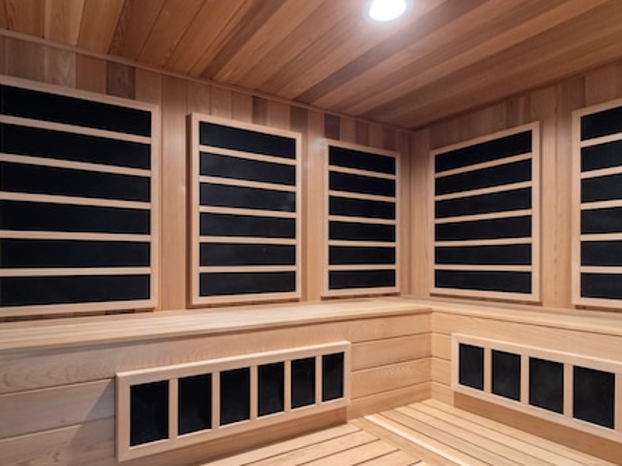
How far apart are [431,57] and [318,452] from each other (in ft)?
5.45

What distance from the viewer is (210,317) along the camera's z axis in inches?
59.7

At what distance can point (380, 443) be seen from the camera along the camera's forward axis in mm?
1445

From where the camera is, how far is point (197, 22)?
4.53 ft

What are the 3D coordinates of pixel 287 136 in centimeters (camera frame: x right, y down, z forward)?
(-14, -50, 205)

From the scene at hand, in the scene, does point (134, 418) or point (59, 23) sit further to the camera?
point (59, 23)

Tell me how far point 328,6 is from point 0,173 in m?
1.30

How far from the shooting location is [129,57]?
1578 mm

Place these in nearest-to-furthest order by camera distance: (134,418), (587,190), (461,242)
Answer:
(134,418) < (587,190) < (461,242)

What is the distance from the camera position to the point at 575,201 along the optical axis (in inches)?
75.7

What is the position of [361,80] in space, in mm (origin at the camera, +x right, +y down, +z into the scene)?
(218, -709, 1912)

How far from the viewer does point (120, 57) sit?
1571 mm

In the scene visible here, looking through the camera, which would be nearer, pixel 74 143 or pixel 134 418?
pixel 134 418

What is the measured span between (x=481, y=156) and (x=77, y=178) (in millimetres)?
2063

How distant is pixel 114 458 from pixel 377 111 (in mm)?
2126

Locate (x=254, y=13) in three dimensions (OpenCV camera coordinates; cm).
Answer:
(-21, -75, 136)

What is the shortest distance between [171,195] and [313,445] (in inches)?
47.8

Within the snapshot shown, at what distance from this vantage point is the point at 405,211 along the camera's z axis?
8.49 ft

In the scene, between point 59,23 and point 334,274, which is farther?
point 334,274

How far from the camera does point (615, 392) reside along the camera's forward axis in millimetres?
1406

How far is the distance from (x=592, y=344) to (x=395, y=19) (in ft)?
4.51

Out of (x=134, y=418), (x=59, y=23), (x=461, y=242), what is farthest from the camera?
(x=461, y=242)

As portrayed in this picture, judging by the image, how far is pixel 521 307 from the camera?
204cm
